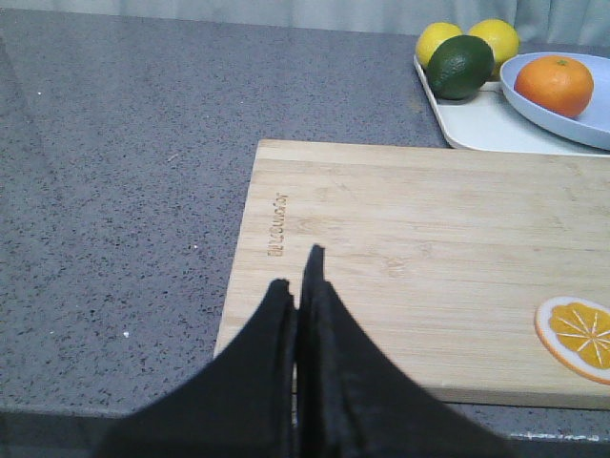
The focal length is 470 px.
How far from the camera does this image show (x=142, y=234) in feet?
1.126

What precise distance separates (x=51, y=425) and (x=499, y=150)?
1.388ft

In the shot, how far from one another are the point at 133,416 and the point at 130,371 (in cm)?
21.8

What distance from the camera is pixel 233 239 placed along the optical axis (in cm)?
34.4

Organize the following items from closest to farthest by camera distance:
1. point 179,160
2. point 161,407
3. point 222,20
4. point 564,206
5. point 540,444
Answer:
point 161,407
point 540,444
point 564,206
point 179,160
point 222,20

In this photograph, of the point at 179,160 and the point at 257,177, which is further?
the point at 179,160

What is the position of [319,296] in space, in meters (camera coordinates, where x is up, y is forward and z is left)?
(-0.021, 0.109, -0.003)

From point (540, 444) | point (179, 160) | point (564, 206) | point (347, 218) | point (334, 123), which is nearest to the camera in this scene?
point (540, 444)

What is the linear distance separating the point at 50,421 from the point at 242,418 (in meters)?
0.231

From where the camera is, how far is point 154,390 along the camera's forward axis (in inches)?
9.77

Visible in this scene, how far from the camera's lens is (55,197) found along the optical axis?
37.3 centimetres

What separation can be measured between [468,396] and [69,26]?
0.727 metres

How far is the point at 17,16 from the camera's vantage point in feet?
2.372

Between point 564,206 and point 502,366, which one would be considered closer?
point 502,366

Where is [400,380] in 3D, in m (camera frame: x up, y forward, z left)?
(-0.028, 0.076, -0.015)

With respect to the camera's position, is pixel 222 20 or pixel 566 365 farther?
pixel 222 20

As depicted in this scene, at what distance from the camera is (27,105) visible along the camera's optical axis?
0.493m

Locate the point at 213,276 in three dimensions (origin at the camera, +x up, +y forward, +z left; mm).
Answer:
(-46, 313, 62)

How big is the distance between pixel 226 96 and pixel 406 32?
0.359 metres

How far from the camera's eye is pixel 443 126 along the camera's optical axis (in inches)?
18.55

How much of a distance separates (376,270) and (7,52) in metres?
0.579

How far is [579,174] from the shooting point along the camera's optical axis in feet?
1.337

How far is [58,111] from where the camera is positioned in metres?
0.487
